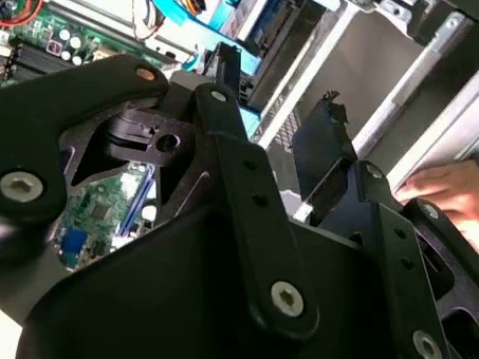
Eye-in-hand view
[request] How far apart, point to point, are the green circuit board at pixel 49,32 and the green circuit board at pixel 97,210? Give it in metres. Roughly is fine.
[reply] Roughly 0.19 metres.
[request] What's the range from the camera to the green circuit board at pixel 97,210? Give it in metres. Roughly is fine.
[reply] Roughly 0.43 metres.
